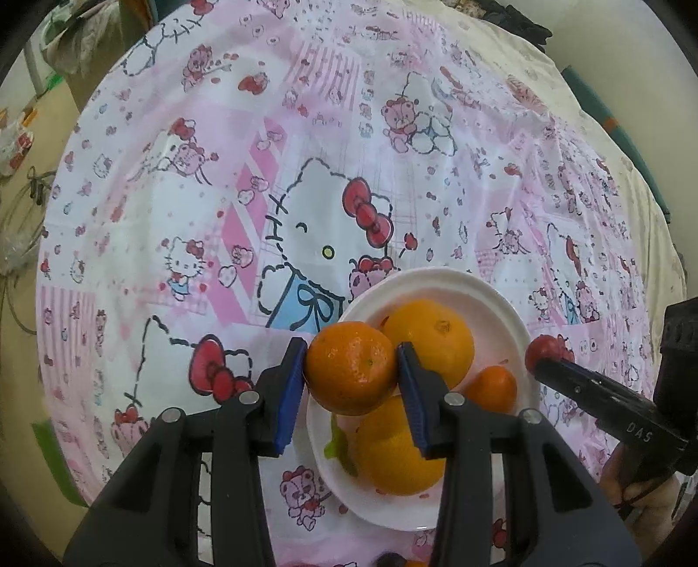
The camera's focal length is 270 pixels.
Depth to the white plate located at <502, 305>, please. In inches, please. About 7.8in from the camera.
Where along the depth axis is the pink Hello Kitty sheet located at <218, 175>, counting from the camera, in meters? The camera is 0.158m from the pink Hello Kitty sheet located at <218, 175>.
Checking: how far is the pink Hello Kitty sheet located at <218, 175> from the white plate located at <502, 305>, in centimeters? Best guess: 24.0cm.
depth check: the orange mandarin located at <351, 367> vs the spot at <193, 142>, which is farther The spot at <193, 142> is more distant.
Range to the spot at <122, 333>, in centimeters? 11.1cm, roughly.
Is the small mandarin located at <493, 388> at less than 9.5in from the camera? Yes
